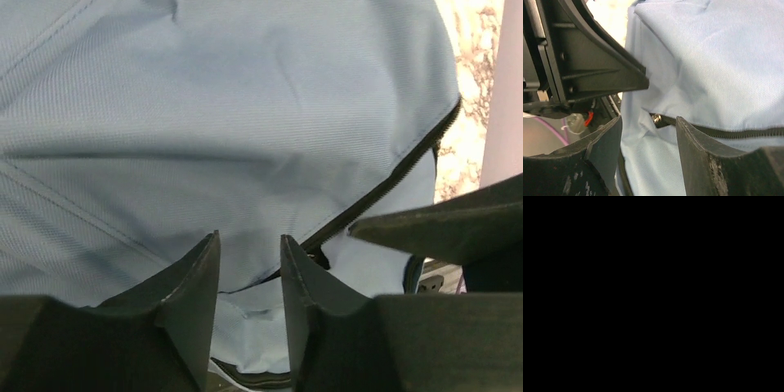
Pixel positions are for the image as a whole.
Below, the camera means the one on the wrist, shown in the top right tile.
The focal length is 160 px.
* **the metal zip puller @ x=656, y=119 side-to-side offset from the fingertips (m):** right: 0.008
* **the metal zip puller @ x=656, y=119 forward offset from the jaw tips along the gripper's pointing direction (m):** 0.019
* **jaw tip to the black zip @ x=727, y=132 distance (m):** 0.069
